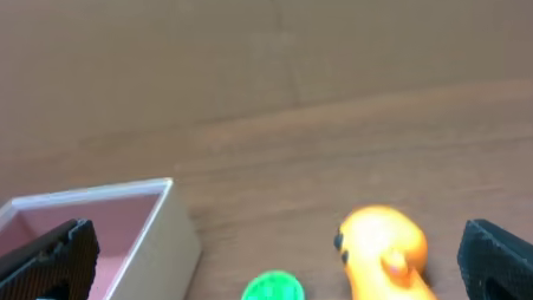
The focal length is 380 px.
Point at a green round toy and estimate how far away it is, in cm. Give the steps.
Location: (272, 295)
Endpoints: (244, 292), (303, 292)
Apparent span = 303 - 244 = 59 px
Physical span: about 4.9 cm
Depth = focal length * physical span / apparent span = 380 * 4.9 / 59 = 31.6 cm
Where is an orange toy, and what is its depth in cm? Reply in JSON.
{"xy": [379, 240], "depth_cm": 28.8}
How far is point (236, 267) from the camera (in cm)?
37.0
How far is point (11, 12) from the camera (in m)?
0.663
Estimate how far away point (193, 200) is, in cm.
48.8
